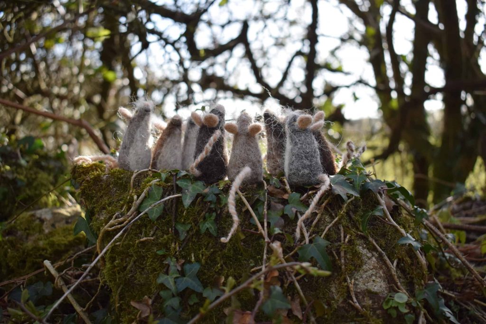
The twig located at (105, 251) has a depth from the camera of 40.2 cm.
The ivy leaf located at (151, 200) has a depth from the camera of 42.4 cm.
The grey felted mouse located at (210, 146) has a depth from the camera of 42.0 cm.
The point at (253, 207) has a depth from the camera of 41.7 cm.
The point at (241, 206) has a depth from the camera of 41.7 cm.
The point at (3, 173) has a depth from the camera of 60.7 cm.
